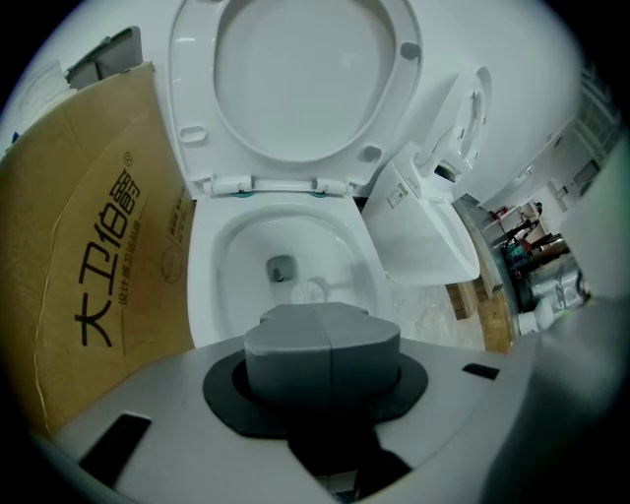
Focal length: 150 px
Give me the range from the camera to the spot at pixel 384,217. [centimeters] 64.6 centimeters
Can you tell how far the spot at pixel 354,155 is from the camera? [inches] 9.7 inches
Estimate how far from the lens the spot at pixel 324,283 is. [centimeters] 38.6 centimeters
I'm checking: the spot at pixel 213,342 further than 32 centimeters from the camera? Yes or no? no
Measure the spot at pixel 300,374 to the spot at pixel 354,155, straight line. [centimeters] 31.8 centimeters
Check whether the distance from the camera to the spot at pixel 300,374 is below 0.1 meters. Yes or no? yes
